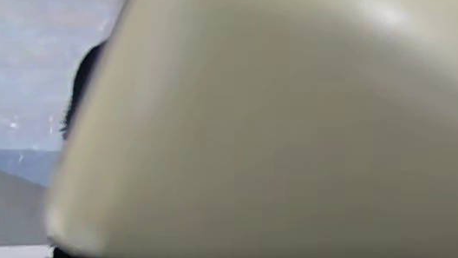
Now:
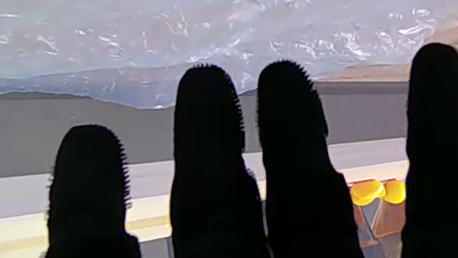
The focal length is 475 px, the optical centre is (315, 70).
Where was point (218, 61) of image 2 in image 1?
hidden
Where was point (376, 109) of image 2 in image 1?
hidden
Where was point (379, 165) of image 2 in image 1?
out of view
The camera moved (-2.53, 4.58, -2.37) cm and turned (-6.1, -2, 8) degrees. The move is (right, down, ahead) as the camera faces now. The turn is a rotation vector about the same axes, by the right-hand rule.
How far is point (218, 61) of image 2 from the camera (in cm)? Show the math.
Same point in image 1: hidden, so can't triangulate
Depth ~ 41.3 cm
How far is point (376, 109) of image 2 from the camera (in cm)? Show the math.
Same point in image 1: hidden, so can't triangulate
Depth ~ 68.7 cm
